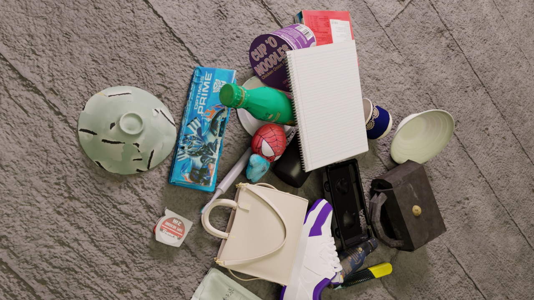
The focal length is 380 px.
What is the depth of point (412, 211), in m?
0.890
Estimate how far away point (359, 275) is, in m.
0.906
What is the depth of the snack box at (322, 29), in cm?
93.7
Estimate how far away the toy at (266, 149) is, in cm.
79.5
